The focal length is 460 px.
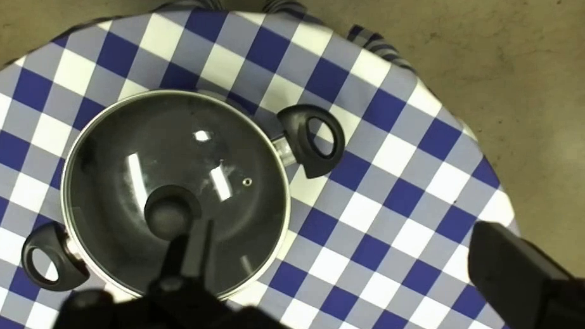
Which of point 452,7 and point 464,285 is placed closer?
point 464,285

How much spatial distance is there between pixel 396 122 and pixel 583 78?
3.516 ft

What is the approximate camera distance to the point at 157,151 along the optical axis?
56.6 cm

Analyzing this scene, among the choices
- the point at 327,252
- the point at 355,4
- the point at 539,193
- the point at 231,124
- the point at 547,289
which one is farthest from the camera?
the point at 539,193

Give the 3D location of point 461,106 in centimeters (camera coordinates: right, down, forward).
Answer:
(48.1, -16.6, 139.0)

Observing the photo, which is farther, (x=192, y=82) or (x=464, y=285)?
(x=464, y=285)

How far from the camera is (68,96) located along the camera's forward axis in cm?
56.0

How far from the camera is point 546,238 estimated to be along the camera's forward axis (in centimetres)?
150.4

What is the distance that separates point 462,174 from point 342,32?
31.53 inches

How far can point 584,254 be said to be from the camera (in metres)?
1.525

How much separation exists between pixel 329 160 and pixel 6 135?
411 mm

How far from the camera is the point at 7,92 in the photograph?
1.817ft

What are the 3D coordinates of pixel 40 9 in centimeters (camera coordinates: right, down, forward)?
(-68.7, -42.5, 123.8)

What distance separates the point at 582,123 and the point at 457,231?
102.3 cm

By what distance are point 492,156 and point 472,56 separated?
0.982ft

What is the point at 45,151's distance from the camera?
57.4cm

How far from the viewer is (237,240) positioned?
580 mm

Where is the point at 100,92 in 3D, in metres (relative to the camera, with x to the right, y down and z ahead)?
(-0.237, -0.089, 0.562)

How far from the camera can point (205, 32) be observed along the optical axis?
0.553 m

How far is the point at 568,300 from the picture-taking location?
0.376 ft

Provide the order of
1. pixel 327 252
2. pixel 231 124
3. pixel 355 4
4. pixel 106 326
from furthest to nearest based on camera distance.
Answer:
pixel 355 4 > pixel 327 252 > pixel 231 124 > pixel 106 326

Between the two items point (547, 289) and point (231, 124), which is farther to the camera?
point (231, 124)

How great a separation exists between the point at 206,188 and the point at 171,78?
0.141 metres
